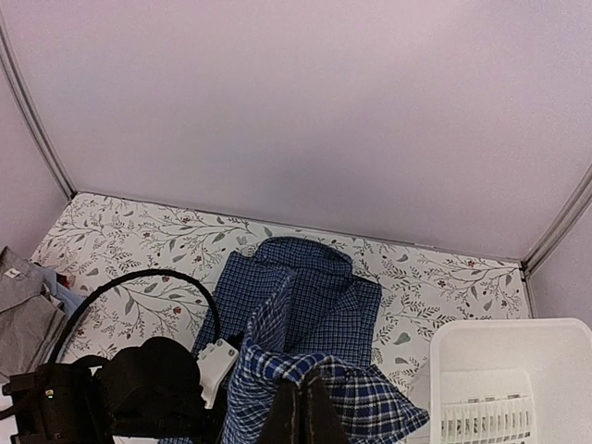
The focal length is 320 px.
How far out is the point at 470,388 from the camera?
0.390m

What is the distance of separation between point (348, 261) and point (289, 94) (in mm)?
305

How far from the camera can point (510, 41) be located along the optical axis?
1.008 feet

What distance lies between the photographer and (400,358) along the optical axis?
45.7 centimetres

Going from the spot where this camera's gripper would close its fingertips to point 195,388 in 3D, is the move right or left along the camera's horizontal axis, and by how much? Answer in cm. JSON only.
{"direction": "left", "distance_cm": 8.4}

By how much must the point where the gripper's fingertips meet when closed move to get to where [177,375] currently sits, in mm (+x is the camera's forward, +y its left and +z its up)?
(126, 98, -71)

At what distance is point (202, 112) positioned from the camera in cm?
49.4

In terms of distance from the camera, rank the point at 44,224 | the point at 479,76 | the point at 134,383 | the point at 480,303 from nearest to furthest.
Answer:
the point at 134,383, the point at 479,76, the point at 480,303, the point at 44,224

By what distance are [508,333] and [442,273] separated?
246 mm

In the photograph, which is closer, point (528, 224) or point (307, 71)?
point (307, 71)

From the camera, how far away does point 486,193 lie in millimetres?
494

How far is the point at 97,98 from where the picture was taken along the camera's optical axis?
0.500m

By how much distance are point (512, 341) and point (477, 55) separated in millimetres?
390

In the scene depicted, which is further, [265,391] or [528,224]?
[528,224]

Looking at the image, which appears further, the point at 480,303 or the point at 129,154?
the point at 129,154

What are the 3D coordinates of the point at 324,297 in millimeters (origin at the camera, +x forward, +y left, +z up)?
(522, -45, -130)

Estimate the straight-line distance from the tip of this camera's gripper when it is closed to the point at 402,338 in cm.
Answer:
44.9

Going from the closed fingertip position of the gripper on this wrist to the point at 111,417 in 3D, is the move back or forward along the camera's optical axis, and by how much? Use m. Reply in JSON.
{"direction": "forward", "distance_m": 0.097}

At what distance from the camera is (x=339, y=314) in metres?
0.478

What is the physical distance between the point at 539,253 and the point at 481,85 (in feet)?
1.364

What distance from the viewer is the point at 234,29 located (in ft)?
1.252

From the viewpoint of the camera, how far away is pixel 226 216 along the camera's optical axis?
657 mm

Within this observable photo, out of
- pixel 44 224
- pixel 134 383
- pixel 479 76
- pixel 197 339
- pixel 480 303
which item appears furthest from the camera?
pixel 44 224

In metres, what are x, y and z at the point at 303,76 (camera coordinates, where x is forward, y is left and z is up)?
(0.420, -0.009, 0.206)

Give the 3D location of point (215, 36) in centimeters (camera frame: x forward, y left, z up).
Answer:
(39.3, 11.8, 26.6)

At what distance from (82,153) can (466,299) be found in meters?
0.888

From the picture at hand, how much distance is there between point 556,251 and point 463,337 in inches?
15.32
